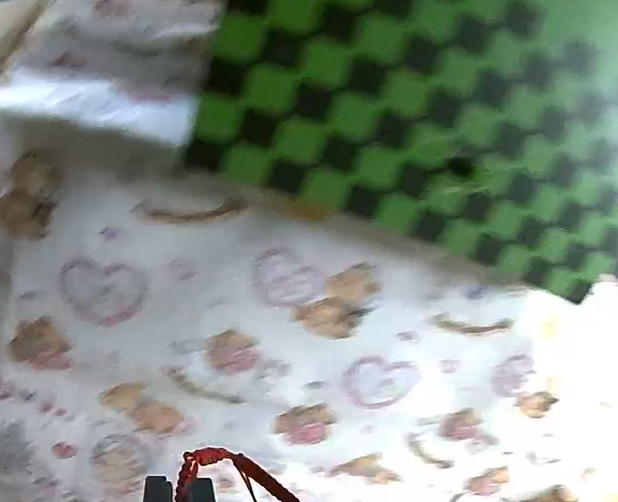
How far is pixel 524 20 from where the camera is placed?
14.3cm

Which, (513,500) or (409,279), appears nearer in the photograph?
(409,279)

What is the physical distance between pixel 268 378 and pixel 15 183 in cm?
13.6

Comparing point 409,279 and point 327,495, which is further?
point 327,495

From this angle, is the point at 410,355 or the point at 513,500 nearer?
the point at 410,355

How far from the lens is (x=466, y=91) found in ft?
0.504

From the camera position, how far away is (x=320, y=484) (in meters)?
0.241

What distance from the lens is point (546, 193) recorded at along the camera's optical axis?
173 millimetres

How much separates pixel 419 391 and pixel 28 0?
235 mm

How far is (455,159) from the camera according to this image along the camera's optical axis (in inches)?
6.49

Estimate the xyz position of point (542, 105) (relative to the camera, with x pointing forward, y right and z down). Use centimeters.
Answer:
(15.7, 8.0, -5.1)

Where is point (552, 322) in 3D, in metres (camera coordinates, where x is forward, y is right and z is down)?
(0.227, 0.119, 0.027)

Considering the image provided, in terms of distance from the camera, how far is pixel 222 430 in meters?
0.236

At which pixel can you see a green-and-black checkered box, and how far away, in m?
(424,77), 0.151 m

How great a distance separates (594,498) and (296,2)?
0.332m

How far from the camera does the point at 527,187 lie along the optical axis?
17.2 cm

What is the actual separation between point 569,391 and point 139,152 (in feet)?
0.794

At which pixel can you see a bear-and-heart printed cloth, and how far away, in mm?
[138,301], 198 mm

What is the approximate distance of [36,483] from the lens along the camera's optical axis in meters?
0.175
